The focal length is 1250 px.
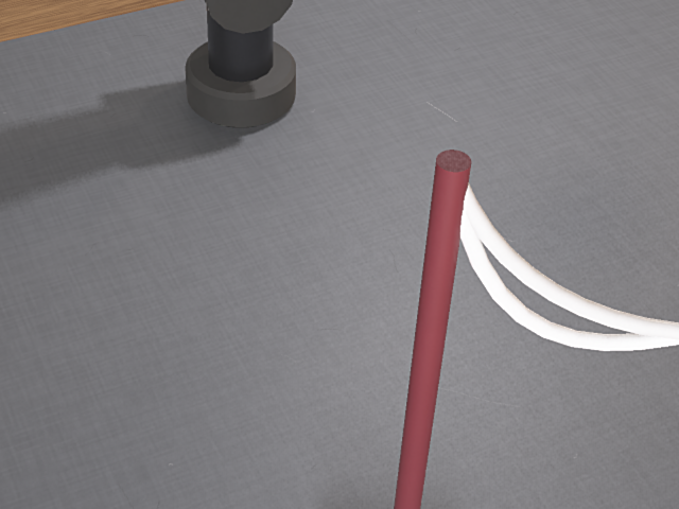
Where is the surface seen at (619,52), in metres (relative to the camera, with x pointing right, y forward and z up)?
(0.248, 1.112, 0.179)

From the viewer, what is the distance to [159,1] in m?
2.64

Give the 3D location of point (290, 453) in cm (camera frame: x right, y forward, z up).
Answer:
(-3.1, 77.9, -12.4)

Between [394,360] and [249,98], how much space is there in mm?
270

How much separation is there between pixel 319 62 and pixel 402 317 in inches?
12.17

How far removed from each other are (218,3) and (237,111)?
0.328 feet

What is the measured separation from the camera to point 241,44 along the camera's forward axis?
974 millimetres

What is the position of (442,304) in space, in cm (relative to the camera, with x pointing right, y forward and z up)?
(4.3, 51.5, -2.1)

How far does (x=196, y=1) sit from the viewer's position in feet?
3.76

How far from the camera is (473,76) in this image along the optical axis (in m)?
1.08

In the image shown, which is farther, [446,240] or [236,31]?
[236,31]

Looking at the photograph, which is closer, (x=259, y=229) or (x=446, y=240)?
(x=446, y=240)

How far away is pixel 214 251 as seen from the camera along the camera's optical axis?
907 millimetres

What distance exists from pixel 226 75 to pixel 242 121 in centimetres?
3.9

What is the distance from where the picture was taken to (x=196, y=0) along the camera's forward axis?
3.765 feet

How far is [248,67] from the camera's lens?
992 mm

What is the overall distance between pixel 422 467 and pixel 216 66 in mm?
496

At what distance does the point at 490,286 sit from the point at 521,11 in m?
0.69

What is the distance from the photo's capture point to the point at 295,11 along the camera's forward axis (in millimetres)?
1141

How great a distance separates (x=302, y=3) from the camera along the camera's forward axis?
1.15 meters
